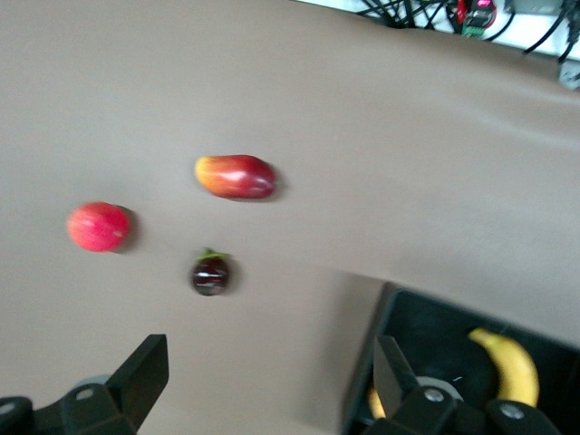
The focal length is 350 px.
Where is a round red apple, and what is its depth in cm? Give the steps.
Pixel: (97, 226)
Opposite edges: (98, 202), (98, 251)
Apparent size = 251 - 202 = 49 px
Physical size ~ 7.3 cm
Depth = focal length * physical size / apparent size = 350 * 7.3 / 49 = 52.1 cm
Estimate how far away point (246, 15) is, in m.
0.542
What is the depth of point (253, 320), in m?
0.554
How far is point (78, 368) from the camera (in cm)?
58.4
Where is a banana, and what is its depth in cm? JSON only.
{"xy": [512, 360], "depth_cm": 48.5}
